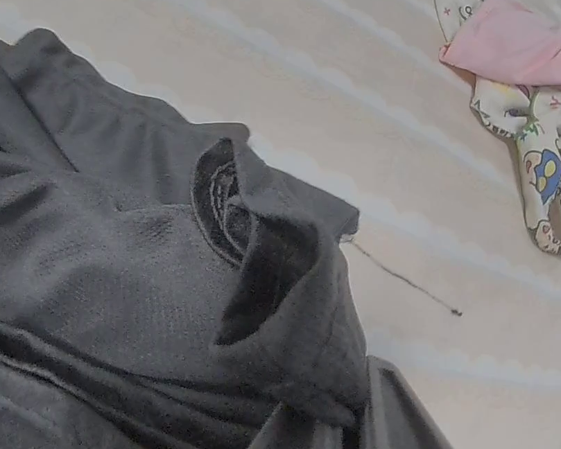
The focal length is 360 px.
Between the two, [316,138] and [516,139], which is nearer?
[316,138]

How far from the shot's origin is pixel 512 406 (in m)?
0.213

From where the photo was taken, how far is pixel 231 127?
0.612 feet

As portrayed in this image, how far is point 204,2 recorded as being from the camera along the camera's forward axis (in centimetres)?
21.7

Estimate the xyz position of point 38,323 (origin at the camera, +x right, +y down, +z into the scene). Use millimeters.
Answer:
(-95, 40, 129)

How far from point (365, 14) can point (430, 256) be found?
0.676ft

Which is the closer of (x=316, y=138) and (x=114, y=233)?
(x=114, y=233)

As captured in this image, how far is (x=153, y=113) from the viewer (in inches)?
6.62

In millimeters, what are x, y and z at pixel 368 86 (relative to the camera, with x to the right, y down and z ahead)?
(62, -100, 243)

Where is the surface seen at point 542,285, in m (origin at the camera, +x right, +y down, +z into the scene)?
(0.217, 0.058, 0.253)

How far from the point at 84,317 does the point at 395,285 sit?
0.537 feet

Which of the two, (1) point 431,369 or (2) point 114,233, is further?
(1) point 431,369

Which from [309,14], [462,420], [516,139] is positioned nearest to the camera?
[462,420]

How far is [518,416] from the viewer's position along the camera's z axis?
8.36 inches

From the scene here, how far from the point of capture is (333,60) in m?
0.239

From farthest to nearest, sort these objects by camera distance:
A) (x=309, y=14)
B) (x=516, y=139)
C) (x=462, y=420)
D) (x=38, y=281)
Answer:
(x=516, y=139)
(x=309, y=14)
(x=462, y=420)
(x=38, y=281)

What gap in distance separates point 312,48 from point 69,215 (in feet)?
0.620

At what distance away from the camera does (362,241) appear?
0.210 meters

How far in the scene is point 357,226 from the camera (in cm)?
19.1

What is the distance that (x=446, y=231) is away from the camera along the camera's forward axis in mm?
233

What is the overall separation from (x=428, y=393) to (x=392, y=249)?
93 mm

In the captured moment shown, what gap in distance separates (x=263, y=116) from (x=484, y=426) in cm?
24.9

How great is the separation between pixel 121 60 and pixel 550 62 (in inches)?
12.89
